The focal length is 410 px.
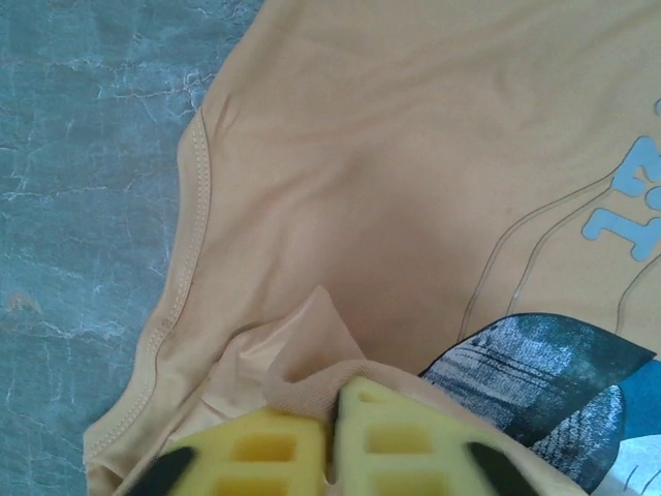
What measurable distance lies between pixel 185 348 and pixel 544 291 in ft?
0.546

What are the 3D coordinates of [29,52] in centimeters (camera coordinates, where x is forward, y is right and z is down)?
(18.8, -13.8, -9.2)

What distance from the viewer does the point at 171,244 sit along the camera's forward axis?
0.192 metres

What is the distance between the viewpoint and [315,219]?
0.589ft

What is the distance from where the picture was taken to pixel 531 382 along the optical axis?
17.6cm

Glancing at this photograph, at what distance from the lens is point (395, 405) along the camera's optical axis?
0.068 m

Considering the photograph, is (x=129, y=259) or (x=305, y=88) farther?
(x=129, y=259)

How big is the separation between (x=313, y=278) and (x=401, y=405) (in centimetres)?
11.7

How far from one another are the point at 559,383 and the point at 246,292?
0.144 metres

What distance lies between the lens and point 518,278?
0.170 metres

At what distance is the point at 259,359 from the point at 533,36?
0.578 ft

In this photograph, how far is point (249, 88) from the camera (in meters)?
0.175

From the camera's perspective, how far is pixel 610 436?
0.174 metres

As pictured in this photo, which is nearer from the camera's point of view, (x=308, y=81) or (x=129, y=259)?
(x=308, y=81)

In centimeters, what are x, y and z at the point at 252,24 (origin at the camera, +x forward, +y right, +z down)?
(17.1, -3.1, -9.5)

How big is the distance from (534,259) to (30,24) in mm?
248

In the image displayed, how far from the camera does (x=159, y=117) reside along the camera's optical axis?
183mm

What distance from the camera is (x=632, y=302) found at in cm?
16.5

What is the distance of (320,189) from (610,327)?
135 millimetres

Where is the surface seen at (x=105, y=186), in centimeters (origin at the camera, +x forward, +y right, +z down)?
(19.2, -10.4, -3.0)

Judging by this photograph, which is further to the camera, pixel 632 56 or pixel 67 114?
pixel 67 114
